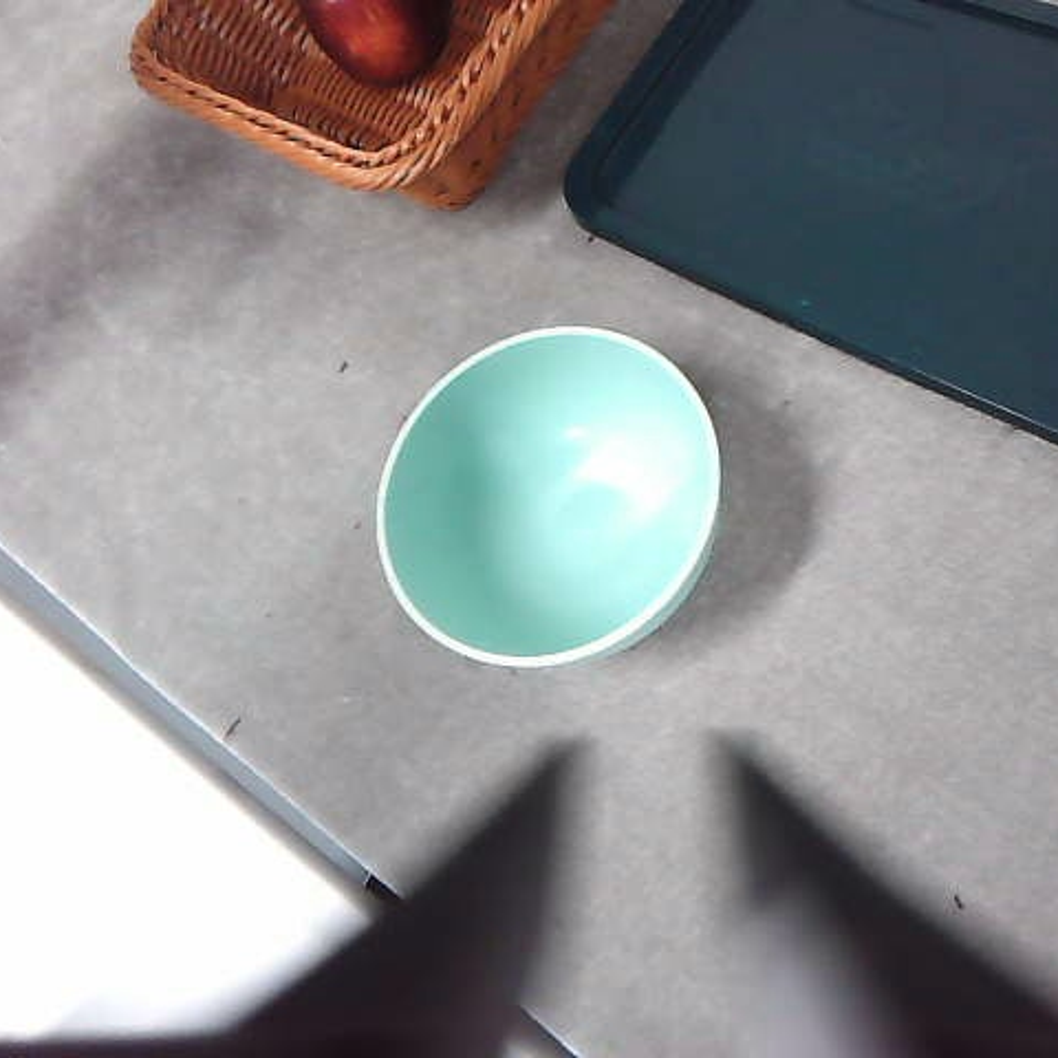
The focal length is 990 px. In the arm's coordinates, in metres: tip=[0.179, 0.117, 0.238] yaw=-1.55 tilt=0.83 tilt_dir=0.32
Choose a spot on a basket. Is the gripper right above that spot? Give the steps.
Basket: at (457, 137)
Where the gripper would land: (852, 887)
Error right in the image ≈ -0.121 m
Error up in the image ≈ 0.271 m
Image right, in the arm's axes = (cos(yaw), sin(yaw)) = (cos(-1.55), sin(-1.55)) = (0.021, -1.000)
Image up, in the arm's axes = (-sin(yaw), cos(yaw)) = (1.000, 0.021)
Move = error right · image right + error up · image up = -0.121 · (0.021, -1.000) + 0.271 · (1.000, 0.021) = (0.268, 0.127) m
New position = tip + move = (0.179, 0.117) + (0.268, 0.127) = (0.447, 0.244) m
Distance to move = √(0.268² + 0.127²) = 0.297 m
Lined up (within 0.02 m)? 0.297 ≥ 0.02, so no
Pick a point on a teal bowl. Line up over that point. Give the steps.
Teal bowl: at (549, 497)
Where the gripper would land: (852, 887)
Error right in the image ≈ -0.101 m
Error up in the image ≈ 0.141 m
Image right, in the arm's axes = (cos(yaw), sin(yaw)) = (cos(-1.55), sin(-1.55)) = (0.021, -1.000)
Image up, in the arm's axes = (-sin(yaw), cos(yaw)) = (1.000, 0.021)
Move = error right · image right + error up · image up = -0.101 · (0.021, -1.000) + 0.141 · (1.000, 0.021) = (0.139, 0.104) m
New position = tip + move = (0.179, 0.117) + (0.139, 0.104) = (0.318, 0.221) m
Distance to move = √(0.139² + 0.104²) = 0.174 m
Lined up before the move (within 0.02 m)? 0.174 ≥ 0.02, so no
